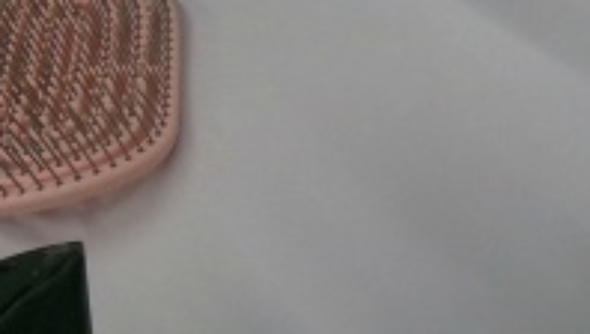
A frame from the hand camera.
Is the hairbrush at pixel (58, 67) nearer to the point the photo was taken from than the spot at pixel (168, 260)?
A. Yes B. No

B.

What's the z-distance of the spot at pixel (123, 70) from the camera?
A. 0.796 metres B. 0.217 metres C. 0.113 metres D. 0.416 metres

B.

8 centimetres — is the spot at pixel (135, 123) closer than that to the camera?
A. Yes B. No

B.

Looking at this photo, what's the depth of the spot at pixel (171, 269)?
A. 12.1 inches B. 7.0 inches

B.

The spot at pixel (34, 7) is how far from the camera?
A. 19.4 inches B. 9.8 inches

B.

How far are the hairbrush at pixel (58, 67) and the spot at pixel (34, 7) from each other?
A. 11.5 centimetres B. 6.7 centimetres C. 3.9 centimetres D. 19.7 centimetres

C.

